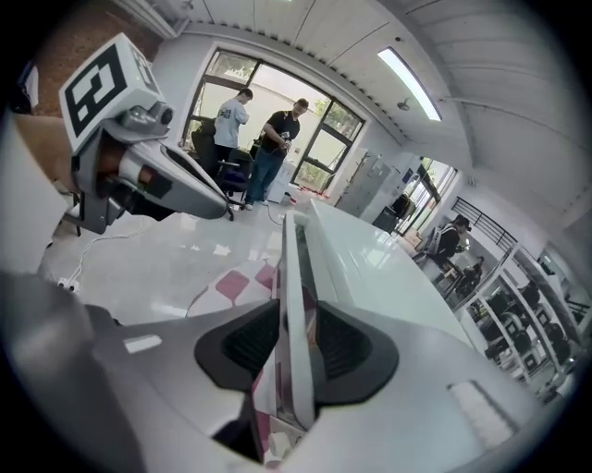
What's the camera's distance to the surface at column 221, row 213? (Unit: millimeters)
Approx. 135 millimeters.
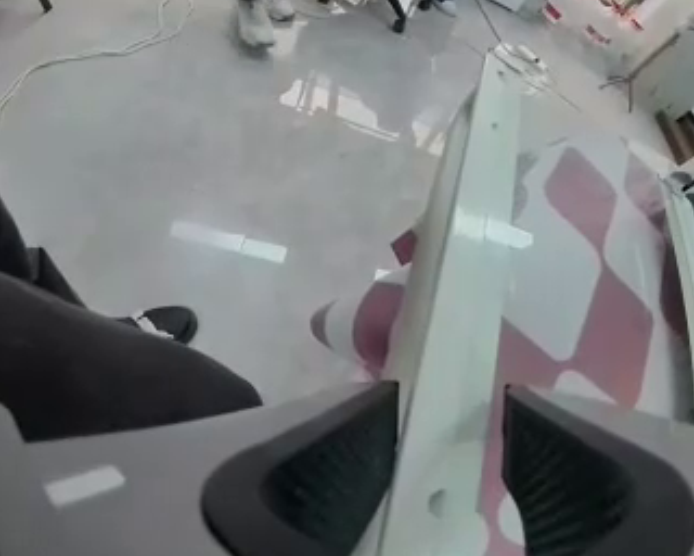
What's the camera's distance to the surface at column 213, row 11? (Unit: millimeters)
Approx. 1126 millimeters.
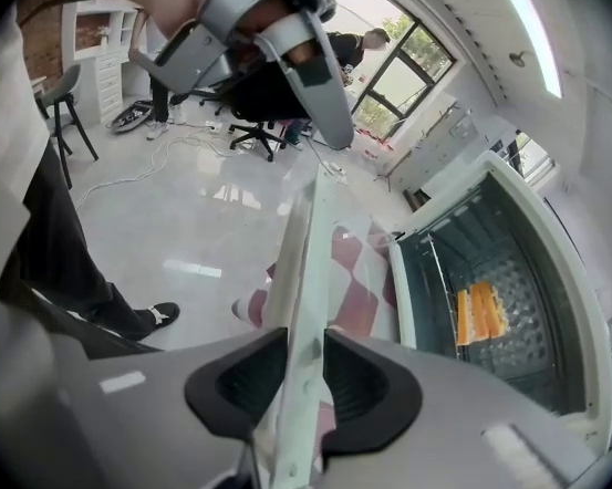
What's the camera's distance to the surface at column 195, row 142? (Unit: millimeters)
Approx. 1280 millimeters.
